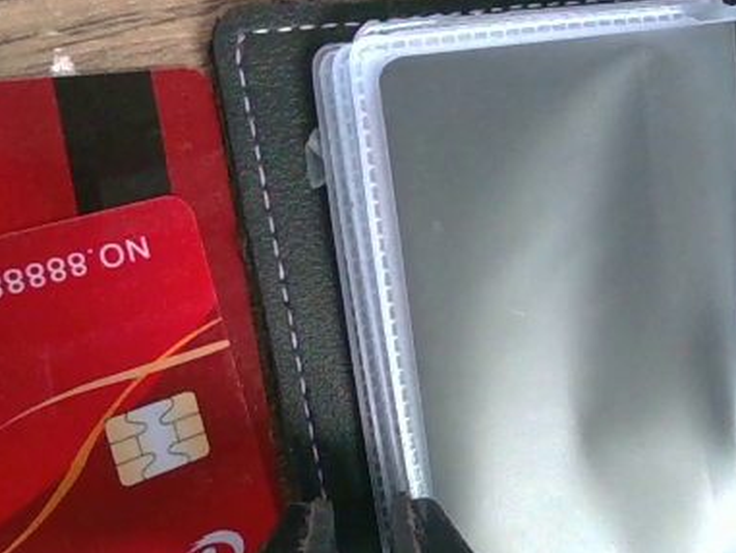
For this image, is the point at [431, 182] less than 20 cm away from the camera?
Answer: yes
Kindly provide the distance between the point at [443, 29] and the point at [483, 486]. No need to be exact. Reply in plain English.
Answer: Best guess: 6 cm.
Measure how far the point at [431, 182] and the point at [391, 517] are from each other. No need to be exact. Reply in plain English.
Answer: Best guess: 4 cm.
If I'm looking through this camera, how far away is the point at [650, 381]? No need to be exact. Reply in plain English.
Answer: I'd say 11 cm.
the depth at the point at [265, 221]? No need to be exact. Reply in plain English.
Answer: I'd estimate 9 cm.
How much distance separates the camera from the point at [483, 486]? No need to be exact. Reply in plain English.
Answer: It's 10 cm away.
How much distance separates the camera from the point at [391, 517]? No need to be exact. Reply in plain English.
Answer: It's roughly 9 cm from the lens.
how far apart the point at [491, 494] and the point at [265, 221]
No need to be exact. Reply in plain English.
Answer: ~5 cm
